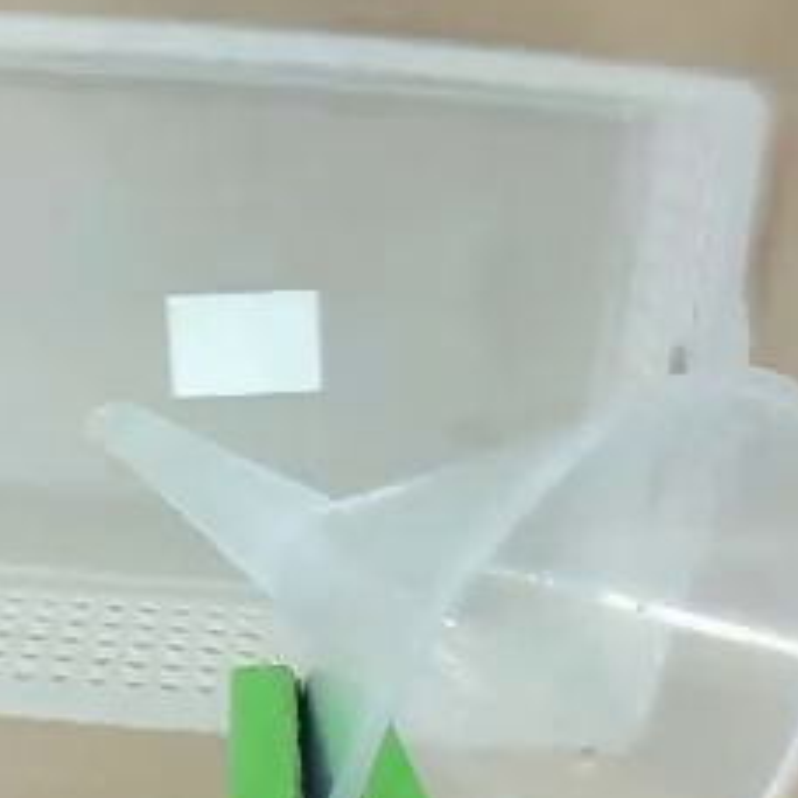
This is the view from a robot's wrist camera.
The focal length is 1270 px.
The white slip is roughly 3 centimetres across.
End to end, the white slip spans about 5 centimetres.
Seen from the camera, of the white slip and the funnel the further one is the white slip.
